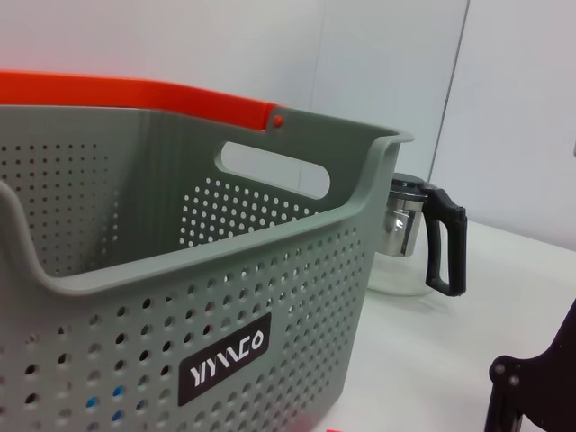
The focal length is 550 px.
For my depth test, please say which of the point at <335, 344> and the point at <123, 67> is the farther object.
point at <123, 67>

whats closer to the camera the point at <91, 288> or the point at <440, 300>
point at <91, 288>

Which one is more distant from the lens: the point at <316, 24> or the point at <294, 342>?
point at <316, 24>

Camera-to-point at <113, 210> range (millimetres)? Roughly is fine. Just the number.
472

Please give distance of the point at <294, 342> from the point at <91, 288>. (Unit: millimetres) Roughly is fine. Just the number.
148

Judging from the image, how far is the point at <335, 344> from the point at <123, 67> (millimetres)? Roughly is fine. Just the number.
286

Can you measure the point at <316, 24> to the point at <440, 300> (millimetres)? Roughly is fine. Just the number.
340

